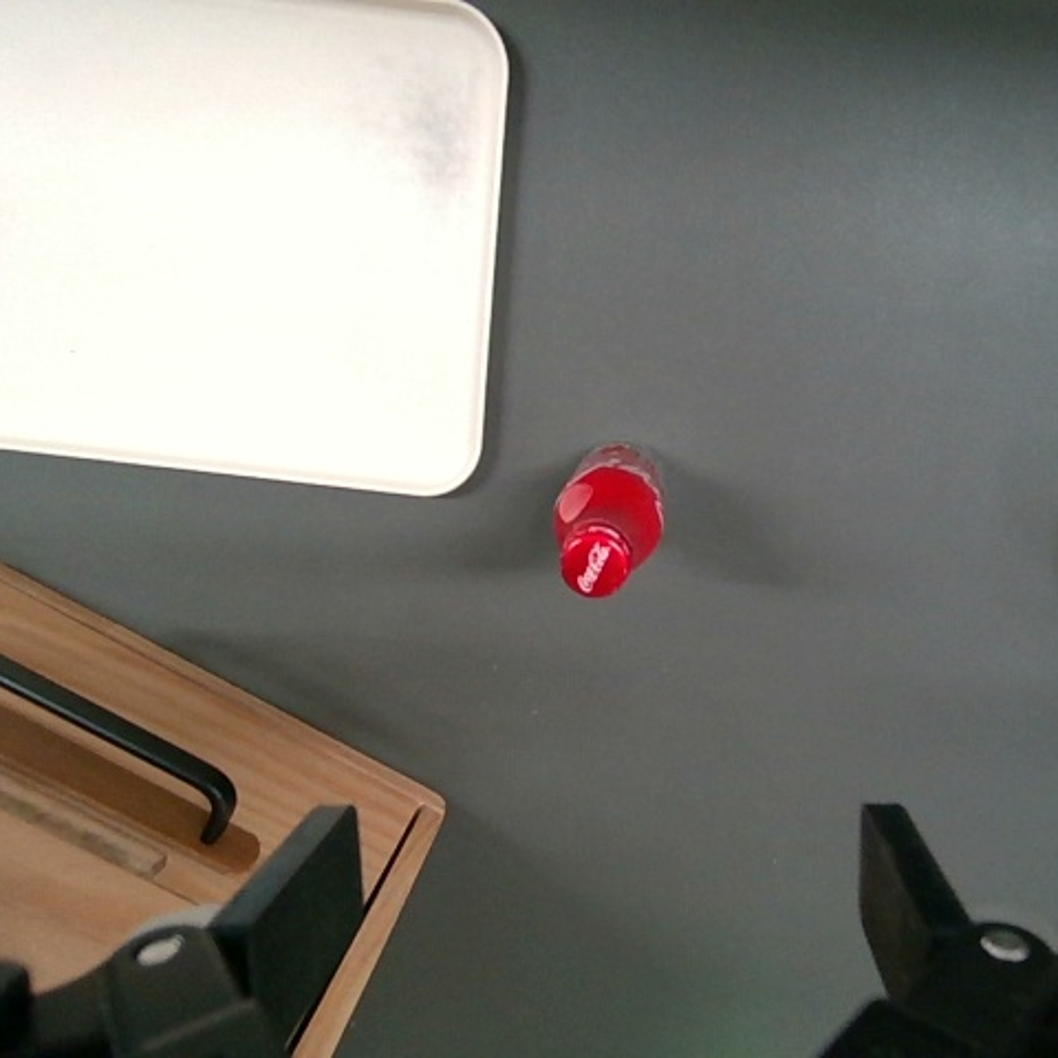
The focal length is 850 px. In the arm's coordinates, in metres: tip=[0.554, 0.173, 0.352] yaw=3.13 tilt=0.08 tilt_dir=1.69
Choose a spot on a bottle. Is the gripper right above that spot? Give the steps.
Bottle: pixel (611, 497)
Going straight down, the gripper lands at: (626, 567)
Error right in the image ≈ -0.006 m
Error up in the image ≈ 0.020 m
Image right, in the arm's axes = (cos(yaw), sin(yaw)) = (cos(3.13), sin(3.13)) = (-1.000, 0.012)
Image up, in the arm's axes = (-sin(yaw), cos(yaw)) = (-0.012, -1.000)
Move = error right × image right + error up × image up = -0.006 × (-1.000, 0.012) + 0.020 × (-0.012, -1.000) = (0.006, -0.020) m
Goal = tip + move = (0.554, 0.173) + (0.006, -0.020) = (0.560, 0.153) m
Distance to move = √(0.006² + (-0.020)²) = 0.021 m
Lined up (within 0.02 m)? 0.021 ≥ 0.02, so no
